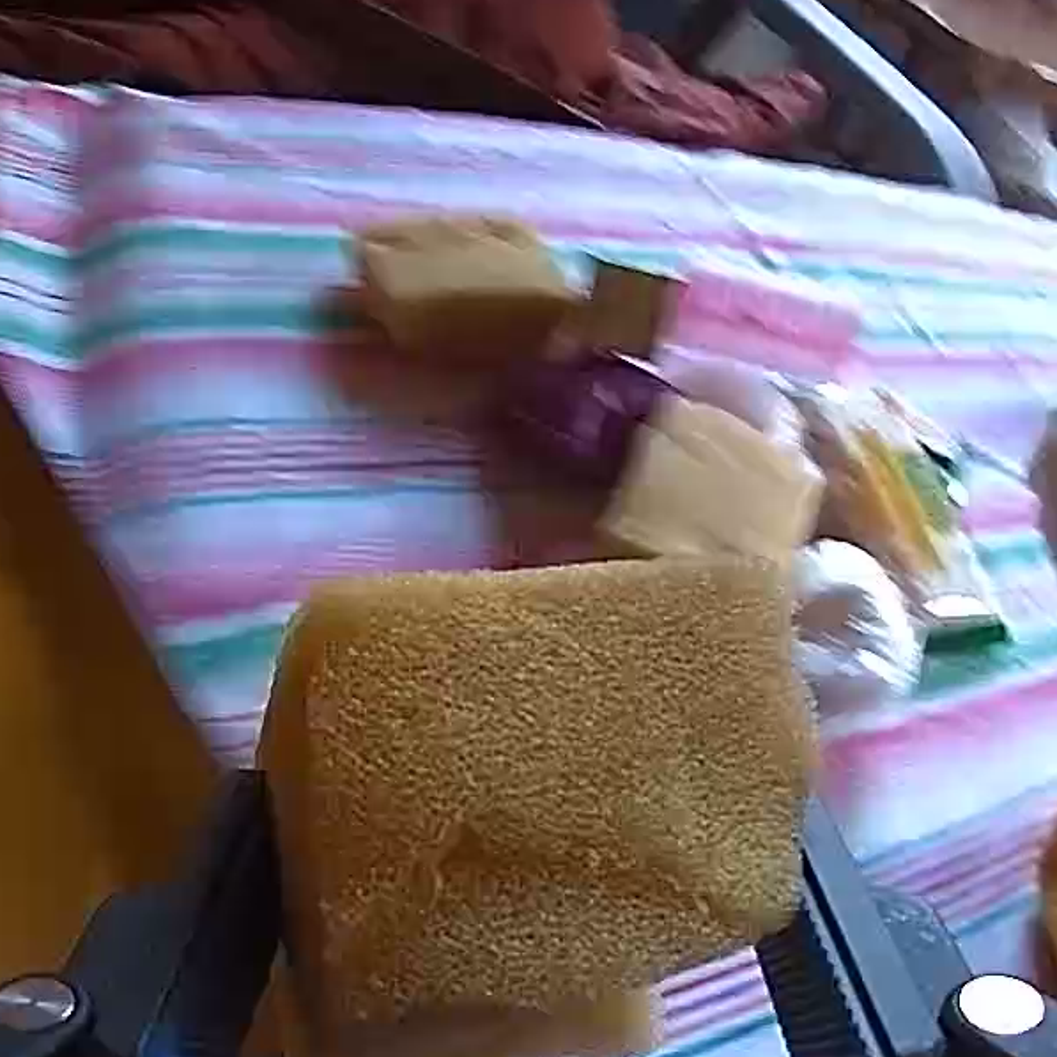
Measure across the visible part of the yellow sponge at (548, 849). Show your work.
True size ≈ 3.9 cm
Edge pixels: (516, 573), (568, 1009)
Size in pixels = √((568 − 516)² + (1009 − 573)²) = 439 px
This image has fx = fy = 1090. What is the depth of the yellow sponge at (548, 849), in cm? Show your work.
Depth = focal length × true size ÷ size in pixels = 1090 × 3.9 ÷ 439 = 9.7 cm
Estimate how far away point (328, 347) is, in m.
0.360
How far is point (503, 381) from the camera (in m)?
0.365
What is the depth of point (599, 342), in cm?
34.5
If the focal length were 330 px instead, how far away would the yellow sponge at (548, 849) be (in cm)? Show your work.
Depth = focal length × true size ÷ size in pixels = 330 × 3.9 ÷ 439 = 2.9 cm
